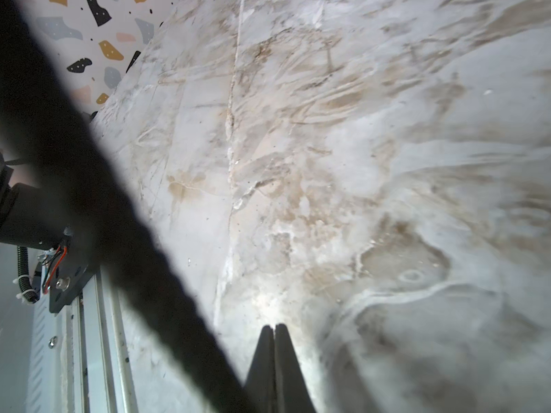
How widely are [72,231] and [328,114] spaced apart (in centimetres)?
31.3

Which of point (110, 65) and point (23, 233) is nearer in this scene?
point (23, 233)

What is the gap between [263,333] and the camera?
0.087m

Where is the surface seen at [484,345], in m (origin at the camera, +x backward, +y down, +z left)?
(-0.085, 0.047, -0.076)

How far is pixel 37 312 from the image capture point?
271 mm

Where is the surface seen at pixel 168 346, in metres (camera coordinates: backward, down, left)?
(-0.159, 0.089, 0.073)

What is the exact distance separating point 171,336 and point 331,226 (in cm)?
13.0

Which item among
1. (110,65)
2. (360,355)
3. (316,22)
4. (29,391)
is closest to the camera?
(360,355)

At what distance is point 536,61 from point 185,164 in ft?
0.786

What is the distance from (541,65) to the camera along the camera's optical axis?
106mm

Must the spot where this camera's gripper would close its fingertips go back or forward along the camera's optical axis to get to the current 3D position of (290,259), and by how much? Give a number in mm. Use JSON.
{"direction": "forward", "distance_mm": 40}

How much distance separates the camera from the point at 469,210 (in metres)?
0.101

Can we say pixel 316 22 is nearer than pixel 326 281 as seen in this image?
No

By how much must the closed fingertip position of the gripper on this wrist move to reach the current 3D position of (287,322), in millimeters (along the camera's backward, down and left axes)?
(-29, 8, -8)

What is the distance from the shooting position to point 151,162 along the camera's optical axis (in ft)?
0.859

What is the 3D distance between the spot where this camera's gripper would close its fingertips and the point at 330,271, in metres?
0.044

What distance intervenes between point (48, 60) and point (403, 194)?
24.43 inches

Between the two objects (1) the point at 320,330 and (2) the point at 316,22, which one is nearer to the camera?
(1) the point at 320,330

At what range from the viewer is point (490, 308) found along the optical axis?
0.288 feet

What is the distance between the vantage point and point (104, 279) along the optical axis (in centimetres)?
22.8

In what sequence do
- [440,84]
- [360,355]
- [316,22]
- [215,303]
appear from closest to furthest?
[360,355] → [440,84] → [215,303] → [316,22]

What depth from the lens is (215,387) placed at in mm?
132

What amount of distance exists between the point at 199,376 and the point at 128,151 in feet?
0.899

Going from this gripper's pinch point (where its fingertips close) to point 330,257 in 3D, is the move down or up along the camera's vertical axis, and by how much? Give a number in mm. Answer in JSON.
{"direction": "up", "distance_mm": 24}

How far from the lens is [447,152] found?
11.3 centimetres

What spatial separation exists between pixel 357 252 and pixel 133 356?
0.177 m

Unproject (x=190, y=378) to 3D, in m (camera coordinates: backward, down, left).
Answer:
(-0.142, 0.098, 0.052)
